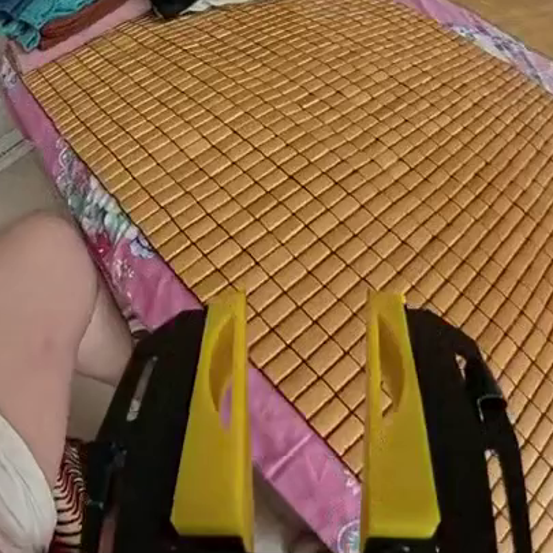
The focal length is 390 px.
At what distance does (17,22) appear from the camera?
64.6 cm

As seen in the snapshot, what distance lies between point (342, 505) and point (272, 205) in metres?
0.403

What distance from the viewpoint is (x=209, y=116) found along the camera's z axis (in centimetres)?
64.2

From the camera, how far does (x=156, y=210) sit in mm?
545

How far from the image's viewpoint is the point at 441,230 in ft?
1.774

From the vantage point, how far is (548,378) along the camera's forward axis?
42.9 centimetres

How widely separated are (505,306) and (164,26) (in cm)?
93.8

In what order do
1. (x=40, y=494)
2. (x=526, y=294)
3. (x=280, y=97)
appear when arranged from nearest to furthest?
(x=40, y=494) < (x=526, y=294) < (x=280, y=97)

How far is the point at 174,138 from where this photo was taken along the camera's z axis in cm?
61.6

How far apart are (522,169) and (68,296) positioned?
2.567 ft

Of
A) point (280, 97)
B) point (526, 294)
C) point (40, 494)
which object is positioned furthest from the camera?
point (280, 97)

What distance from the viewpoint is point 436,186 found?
0.583 m

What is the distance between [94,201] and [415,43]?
0.785 metres

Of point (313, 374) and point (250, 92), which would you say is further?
point (250, 92)

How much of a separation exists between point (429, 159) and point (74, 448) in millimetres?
736

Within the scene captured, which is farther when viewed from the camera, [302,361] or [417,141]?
[417,141]

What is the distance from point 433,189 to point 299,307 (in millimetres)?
305

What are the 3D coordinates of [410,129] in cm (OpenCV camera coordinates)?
(23.7, -26.9, 64.3)

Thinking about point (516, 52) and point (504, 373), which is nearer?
point (504, 373)

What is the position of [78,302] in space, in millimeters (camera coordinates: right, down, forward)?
(-292, 35, 528)

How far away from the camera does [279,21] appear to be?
2.665 ft

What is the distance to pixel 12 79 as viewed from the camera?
30.46 inches

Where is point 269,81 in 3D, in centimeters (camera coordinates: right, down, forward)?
(-1.8, -37.5, 69.3)
